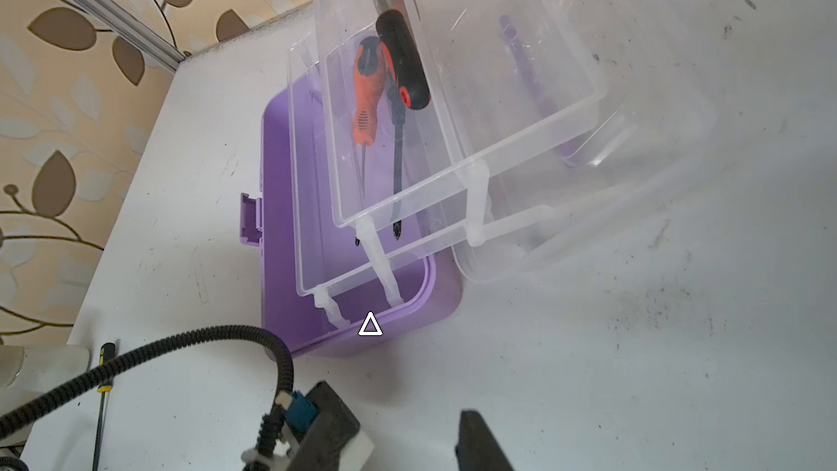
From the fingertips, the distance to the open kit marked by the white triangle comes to 16.2 cm.
